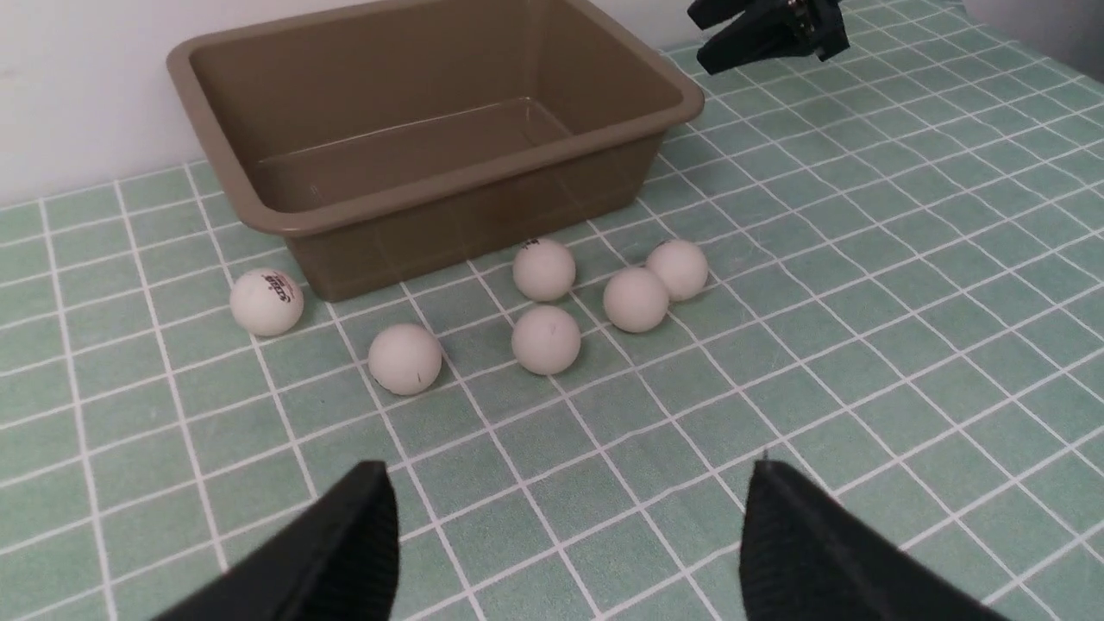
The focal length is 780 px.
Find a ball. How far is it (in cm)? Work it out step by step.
Position in the image: (266, 294)
Endpoints: (240, 277), (291, 327)
Size in pixels = sqrt((291 - 240)^2 + (327 - 277)^2) = 71 px
Physical size: about 4.0 cm
Distance from the camera = focal length * physical size / size in pixels = 780 * 4.0 / 71 = 43.9 cm
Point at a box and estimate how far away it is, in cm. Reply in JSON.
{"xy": [427, 128], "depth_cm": 63.6}
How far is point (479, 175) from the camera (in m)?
0.444
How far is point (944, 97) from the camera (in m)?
0.750
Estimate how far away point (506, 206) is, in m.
0.495
